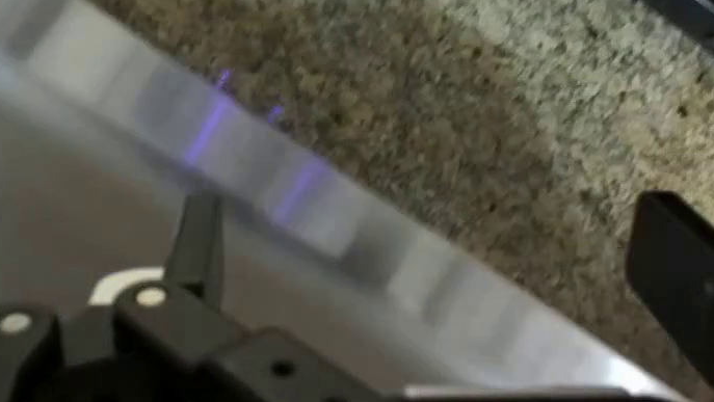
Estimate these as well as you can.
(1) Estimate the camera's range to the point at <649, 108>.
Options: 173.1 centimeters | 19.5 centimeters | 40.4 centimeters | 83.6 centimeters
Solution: 83.6 centimeters
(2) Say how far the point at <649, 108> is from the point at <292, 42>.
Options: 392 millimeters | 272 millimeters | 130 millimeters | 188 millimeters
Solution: 392 millimeters
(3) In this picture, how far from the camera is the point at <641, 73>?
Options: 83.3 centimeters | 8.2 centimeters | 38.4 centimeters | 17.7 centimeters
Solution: 83.3 centimeters
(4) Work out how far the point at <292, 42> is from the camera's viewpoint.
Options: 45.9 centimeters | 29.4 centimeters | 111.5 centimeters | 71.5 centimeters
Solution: 71.5 centimeters
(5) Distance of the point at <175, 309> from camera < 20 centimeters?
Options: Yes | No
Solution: Yes
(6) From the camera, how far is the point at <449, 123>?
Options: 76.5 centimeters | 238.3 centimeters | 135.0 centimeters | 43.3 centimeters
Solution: 76.5 centimeters
